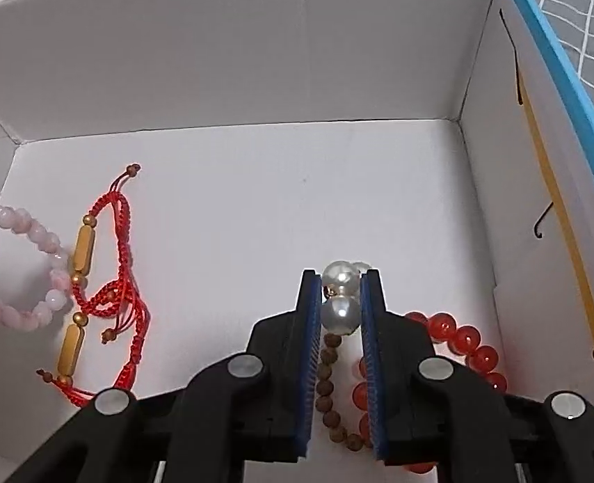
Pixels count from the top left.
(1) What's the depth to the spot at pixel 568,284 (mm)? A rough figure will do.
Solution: 127 mm or so.
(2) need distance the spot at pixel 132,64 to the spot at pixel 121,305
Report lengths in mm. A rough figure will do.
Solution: roughly 133 mm
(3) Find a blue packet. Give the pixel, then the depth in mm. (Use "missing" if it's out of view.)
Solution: missing
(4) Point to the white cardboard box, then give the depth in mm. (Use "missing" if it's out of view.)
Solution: 222,40, 204 mm
